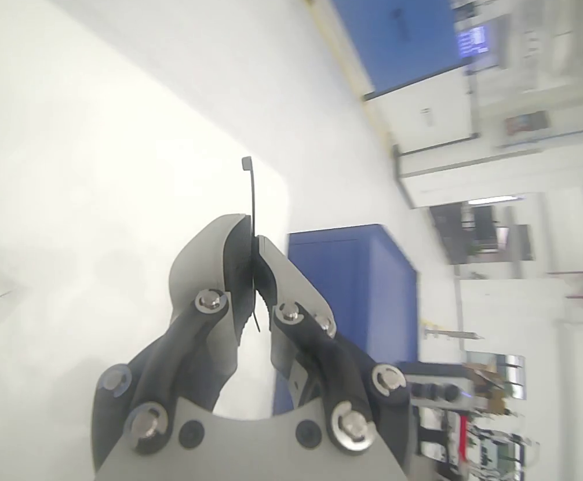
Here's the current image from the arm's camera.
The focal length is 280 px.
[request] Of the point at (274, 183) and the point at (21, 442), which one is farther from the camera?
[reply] point at (274, 183)
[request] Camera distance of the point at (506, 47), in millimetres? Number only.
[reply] 3348
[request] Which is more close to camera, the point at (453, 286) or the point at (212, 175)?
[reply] point at (212, 175)
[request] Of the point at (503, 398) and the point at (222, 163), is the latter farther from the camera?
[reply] No.
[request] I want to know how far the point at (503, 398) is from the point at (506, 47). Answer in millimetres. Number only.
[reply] 3794
